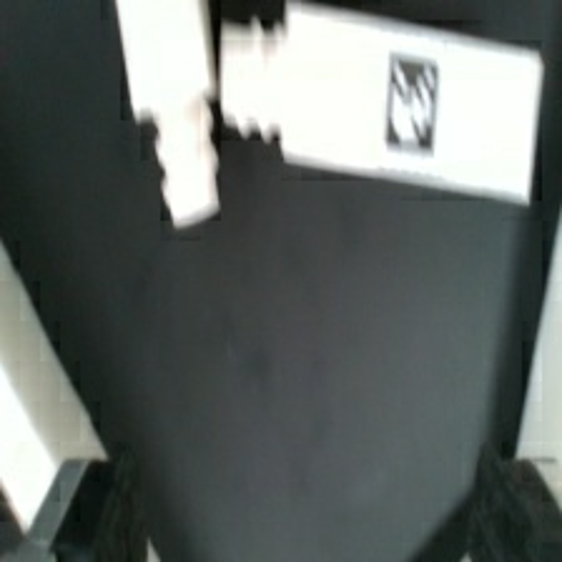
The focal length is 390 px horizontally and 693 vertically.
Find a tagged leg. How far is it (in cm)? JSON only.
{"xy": [397, 106], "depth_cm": 16.8}
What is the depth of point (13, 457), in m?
0.173
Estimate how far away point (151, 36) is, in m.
0.164
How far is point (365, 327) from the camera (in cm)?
20.0
